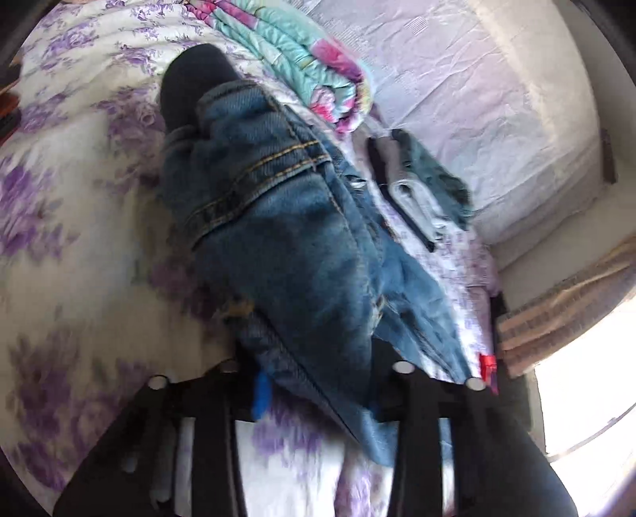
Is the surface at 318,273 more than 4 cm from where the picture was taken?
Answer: Yes
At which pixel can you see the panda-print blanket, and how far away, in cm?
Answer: Not found
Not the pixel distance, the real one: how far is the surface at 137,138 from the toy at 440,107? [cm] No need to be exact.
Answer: Not in the image
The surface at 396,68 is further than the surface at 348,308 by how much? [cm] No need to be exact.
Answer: 47
